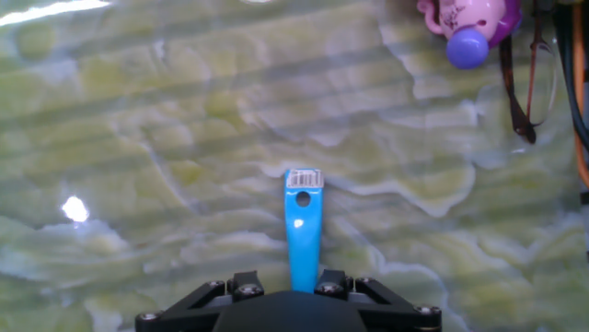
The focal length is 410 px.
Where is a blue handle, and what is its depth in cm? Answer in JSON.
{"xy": [304, 180], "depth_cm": 27.0}
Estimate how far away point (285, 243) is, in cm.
28.1
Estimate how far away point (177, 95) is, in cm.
27.8
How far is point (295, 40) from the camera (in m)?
0.275
